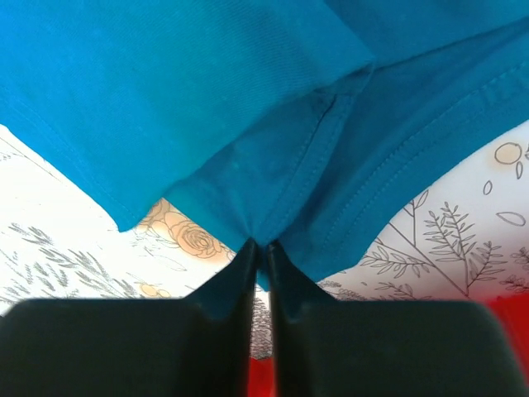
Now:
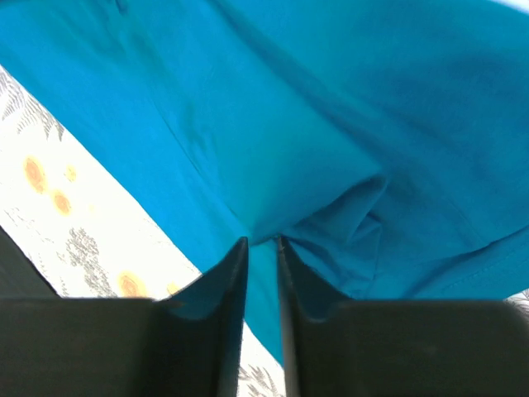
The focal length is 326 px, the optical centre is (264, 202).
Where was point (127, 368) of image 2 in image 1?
on the gripper
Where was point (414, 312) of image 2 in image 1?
on the gripper
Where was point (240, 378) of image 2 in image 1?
[65, 266]
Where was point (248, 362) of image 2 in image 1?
[68, 248]
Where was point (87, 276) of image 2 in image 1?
out of view
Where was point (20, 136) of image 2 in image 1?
out of view
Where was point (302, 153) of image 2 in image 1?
out of view
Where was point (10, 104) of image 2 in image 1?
out of view
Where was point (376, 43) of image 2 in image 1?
out of view
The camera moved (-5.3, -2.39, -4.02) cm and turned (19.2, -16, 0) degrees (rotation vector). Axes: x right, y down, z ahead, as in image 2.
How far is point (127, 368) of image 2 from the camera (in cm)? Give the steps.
In image 1: it moves with the camera, so can't triangulate
Estimated depth ≈ 3.0 cm
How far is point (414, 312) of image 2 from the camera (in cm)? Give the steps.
In image 1: it moves with the camera, so can't triangulate
Estimated depth ≈ 3.3 cm
